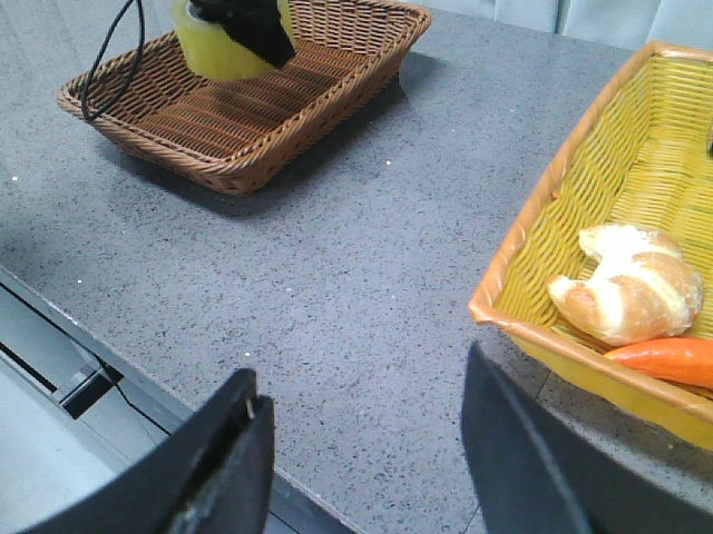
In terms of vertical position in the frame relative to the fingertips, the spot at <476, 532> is further down.
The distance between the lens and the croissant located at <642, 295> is 326 mm.
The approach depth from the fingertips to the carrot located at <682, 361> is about 175 mm.
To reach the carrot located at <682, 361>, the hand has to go right.
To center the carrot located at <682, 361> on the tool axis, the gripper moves 182 mm to the right and 95 mm down.
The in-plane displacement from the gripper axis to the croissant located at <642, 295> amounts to 166 mm to the right and 66 mm down.
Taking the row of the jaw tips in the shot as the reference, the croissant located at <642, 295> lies above it.
